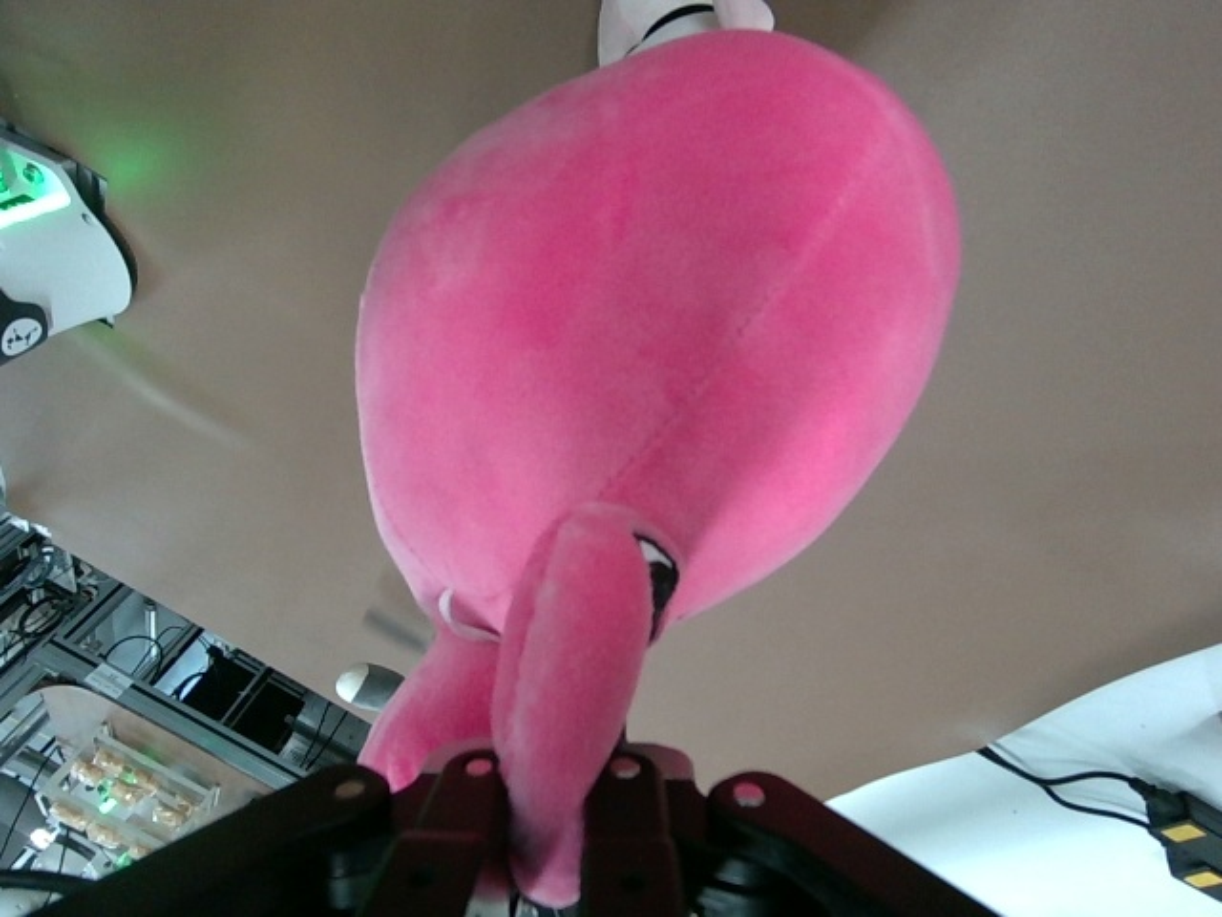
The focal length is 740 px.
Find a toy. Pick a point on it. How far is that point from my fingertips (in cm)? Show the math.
Where the fingertips would meet: pixel (570, 746), depth ≈ 16.4 cm
Toy: pixel (652, 346), depth ≈ 14.1 cm
Forward = object depth - fingertip depth = 14.1 - 16.4 = -2.3 cm
Right of the fingertips ≈ 1.7 cm
Down from the fingertips ≈ -8.5 cm
Total distance = √(forward² + right² + down²) = √((-2.3)² + 1.7² + (-8.5)²) = 9.0 cm
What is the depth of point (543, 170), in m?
0.159
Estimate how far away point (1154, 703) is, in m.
0.665
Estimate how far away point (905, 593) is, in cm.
63.8
